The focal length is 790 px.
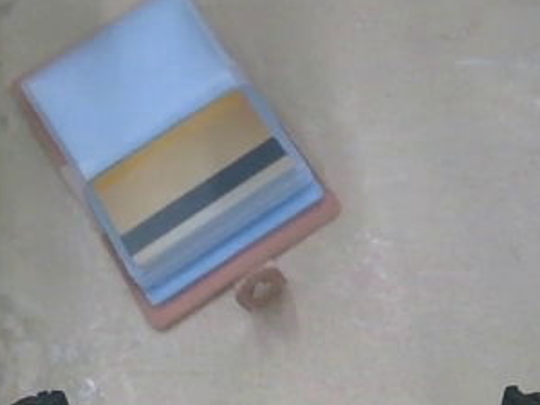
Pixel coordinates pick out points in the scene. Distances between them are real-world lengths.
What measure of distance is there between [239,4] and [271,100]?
0.063 meters

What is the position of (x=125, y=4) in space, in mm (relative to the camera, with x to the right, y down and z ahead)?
(-80, -109, 441)

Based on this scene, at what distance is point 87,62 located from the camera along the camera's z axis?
0.393m

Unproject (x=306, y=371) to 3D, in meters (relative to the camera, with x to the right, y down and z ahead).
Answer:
(0.016, 0.075, 0.343)

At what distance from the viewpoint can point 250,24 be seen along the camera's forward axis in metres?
0.421

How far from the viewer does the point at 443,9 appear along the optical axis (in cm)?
40.2

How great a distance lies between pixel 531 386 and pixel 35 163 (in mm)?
267

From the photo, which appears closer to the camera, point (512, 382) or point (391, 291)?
point (512, 382)

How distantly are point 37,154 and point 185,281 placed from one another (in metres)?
0.116

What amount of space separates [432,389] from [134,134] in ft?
0.614

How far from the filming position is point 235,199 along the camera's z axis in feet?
1.188

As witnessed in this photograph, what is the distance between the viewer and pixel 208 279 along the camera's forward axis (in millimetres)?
362

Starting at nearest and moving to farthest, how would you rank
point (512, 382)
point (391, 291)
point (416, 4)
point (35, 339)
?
point (512, 382)
point (391, 291)
point (35, 339)
point (416, 4)

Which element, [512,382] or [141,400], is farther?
[141,400]

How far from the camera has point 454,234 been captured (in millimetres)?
355

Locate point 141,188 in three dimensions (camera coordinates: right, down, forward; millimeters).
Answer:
(-61, -6, 375)

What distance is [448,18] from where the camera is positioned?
15.74 inches

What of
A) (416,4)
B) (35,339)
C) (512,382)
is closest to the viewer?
(512,382)

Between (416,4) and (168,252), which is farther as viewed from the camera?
(416,4)

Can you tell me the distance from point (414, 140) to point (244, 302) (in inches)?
4.43

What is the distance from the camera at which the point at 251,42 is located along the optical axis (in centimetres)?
41.6

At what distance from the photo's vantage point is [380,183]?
371 mm

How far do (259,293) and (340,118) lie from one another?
0.098 m
